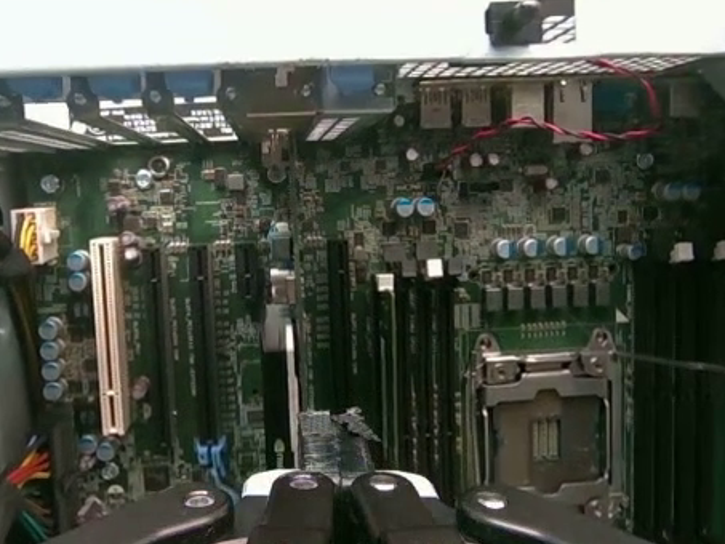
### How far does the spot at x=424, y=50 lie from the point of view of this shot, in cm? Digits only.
13.2

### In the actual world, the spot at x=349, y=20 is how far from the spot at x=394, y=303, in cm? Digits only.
17.1

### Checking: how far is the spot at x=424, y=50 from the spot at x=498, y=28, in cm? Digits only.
1.7

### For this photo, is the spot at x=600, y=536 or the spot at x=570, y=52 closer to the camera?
spot at x=600, y=536

